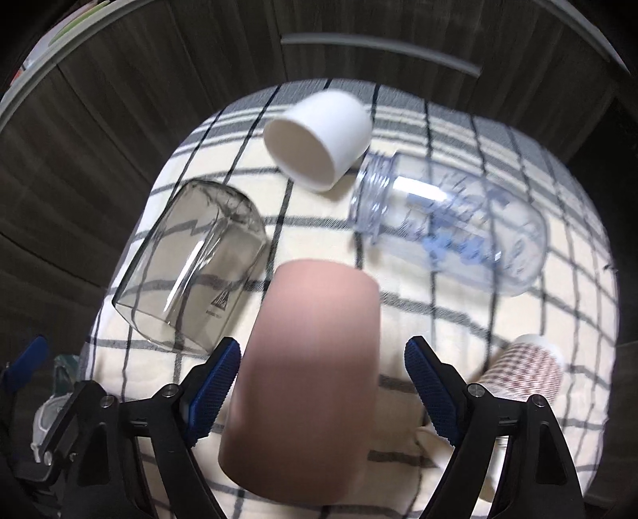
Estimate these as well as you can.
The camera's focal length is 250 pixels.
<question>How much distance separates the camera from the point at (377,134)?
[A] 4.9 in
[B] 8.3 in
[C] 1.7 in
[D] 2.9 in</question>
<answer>[B]</answer>
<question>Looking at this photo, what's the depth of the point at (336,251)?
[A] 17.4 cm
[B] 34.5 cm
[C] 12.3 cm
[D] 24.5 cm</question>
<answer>[A]</answer>
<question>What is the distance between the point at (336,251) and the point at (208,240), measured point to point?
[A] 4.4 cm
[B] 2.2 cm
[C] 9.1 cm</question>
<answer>[C]</answer>
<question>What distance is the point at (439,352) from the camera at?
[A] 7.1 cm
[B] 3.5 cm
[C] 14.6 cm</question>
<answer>[C]</answer>
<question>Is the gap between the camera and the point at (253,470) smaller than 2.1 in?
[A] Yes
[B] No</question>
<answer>[B]</answer>
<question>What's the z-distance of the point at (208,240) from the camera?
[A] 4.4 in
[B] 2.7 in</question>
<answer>[A]</answer>
